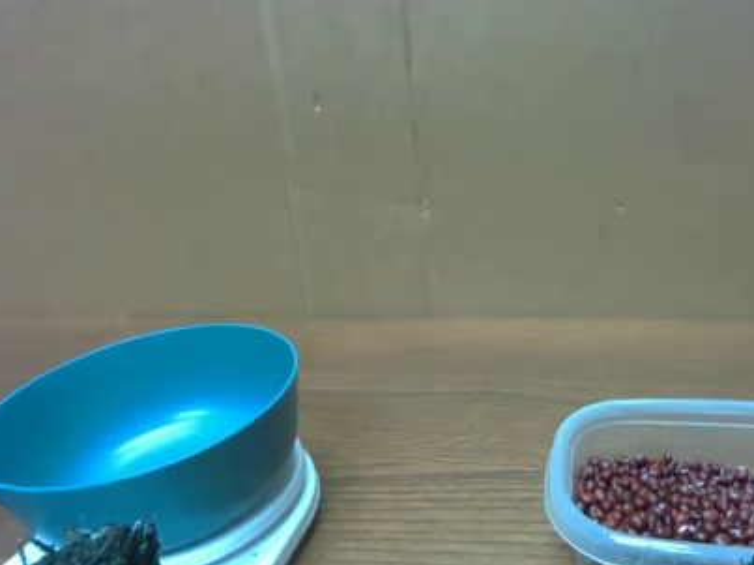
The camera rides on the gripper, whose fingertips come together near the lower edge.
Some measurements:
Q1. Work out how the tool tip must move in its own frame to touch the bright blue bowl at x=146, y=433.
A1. left by 8.1 inches / down by 6.0 inches / forward by 10.2 inches

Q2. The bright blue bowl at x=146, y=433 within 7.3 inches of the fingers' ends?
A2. no

